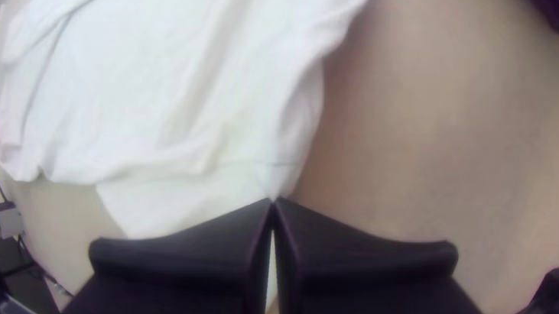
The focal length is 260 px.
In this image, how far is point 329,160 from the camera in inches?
6.19

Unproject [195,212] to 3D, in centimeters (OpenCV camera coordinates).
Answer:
(-6.2, 4.2, 18.6)

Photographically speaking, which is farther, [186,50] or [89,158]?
[89,158]

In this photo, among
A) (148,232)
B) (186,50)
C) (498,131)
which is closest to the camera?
(498,131)

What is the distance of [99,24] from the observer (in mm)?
196

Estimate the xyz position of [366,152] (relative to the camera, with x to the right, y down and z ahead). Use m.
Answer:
(0.052, -0.002, 0.151)

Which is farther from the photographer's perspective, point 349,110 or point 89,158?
point 89,158

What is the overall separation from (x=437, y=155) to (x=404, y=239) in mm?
57

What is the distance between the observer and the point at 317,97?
153 millimetres

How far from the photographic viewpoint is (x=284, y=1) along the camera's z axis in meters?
0.152

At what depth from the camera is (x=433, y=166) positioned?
0.142 meters

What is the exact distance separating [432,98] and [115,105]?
24.6cm

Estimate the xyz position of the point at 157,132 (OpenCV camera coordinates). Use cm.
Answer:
(-9.5, -1.8, 18.7)

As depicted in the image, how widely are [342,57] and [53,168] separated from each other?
1.143 feet

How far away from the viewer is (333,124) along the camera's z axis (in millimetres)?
154

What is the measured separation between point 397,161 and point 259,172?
0.086 m

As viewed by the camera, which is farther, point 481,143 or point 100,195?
point 100,195

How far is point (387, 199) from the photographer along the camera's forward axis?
0.496 feet

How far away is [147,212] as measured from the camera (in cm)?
20.0

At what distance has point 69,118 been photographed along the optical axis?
22.2 centimetres

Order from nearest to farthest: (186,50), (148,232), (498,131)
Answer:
1. (498,131)
2. (186,50)
3. (148,232)

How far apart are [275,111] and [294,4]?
0.237 feet

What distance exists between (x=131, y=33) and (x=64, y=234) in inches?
10.93
